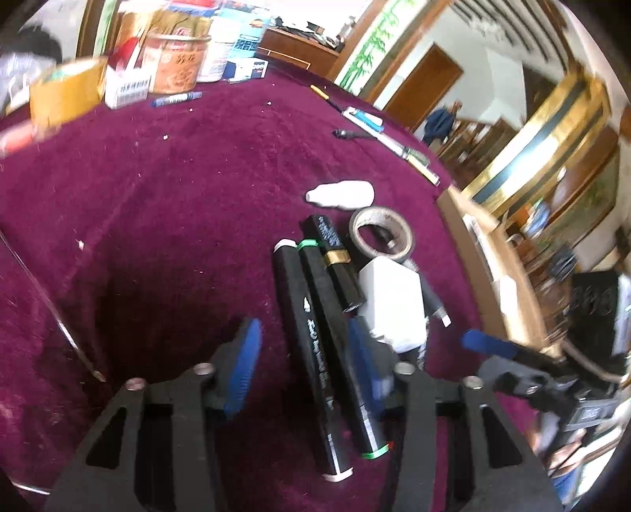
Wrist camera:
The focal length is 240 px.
distance camera to the spot at (211,211):
0.156 meters
camera range to the spot at (361,344):
0.094 meters
farther from camera (the spot at (117,332) vs the spot at (468,81)):
the spot at (468,81)
measured depth of the spot at (327,400):
0.117 meters
depth reading for the spot at (212,323):
0.117 meters
the spot at (114,173) depth value:
0.132 meters
Distance (the spot at (114,173), the spot at (211,211)):
0.087 meters
